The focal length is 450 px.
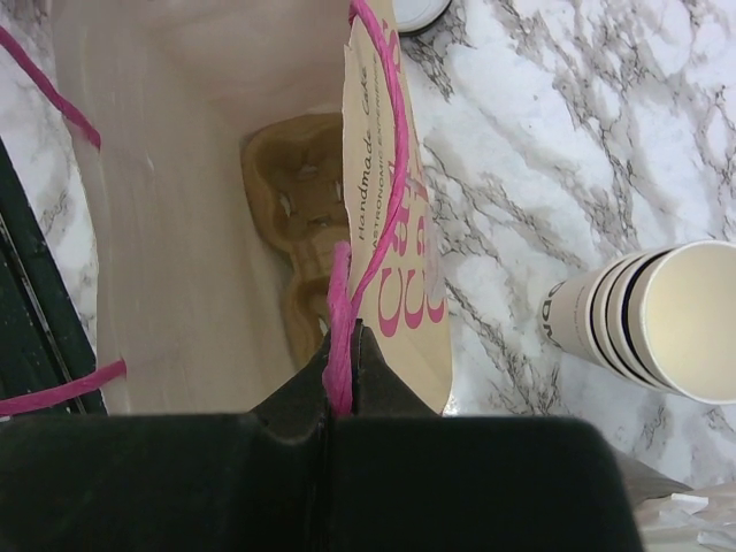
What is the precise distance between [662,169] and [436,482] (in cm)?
48.3

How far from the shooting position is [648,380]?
0.862 ft

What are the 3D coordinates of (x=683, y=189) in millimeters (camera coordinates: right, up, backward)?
(291, 83, -416)

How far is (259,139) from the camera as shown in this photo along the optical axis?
346mm

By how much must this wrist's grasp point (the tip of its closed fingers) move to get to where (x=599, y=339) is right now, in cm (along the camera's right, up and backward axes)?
(15.2, -2.0, -13.7)

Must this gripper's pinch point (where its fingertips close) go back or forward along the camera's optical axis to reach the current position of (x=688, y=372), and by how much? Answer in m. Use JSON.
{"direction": "forward", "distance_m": 0.094}

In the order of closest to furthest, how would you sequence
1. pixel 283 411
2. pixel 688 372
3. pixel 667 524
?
1. pixel 283 411
2. pixel 667 524
3. pixel 688 372

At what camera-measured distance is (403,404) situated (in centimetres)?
8.5

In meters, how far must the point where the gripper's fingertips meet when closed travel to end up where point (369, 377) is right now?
0.050

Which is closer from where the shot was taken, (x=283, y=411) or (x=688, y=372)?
(x=283, y=411)

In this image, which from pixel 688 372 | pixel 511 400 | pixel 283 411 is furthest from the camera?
pixel 511 400

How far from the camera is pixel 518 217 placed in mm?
408

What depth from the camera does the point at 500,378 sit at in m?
0.398

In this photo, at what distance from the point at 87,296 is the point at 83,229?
0.059 metres

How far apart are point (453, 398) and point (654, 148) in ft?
0.977

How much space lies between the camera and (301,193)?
1.211 ft

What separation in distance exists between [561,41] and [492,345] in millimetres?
291

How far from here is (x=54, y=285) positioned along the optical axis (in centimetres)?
39.0

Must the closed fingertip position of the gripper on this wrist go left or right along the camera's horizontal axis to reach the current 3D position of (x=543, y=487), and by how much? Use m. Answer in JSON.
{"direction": "right", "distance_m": 0.018}

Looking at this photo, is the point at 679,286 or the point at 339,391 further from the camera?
the point at 679,286

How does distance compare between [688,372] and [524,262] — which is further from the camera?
[524,262]

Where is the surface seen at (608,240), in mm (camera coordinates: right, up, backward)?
(217, 34, -410)

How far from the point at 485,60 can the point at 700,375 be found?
1.037 feet

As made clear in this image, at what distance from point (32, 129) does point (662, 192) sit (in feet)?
1.880

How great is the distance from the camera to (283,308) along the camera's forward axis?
363 mm

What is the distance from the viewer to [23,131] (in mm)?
394

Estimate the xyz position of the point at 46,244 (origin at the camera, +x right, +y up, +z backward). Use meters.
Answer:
(-0.285, 0.030, -0.392)
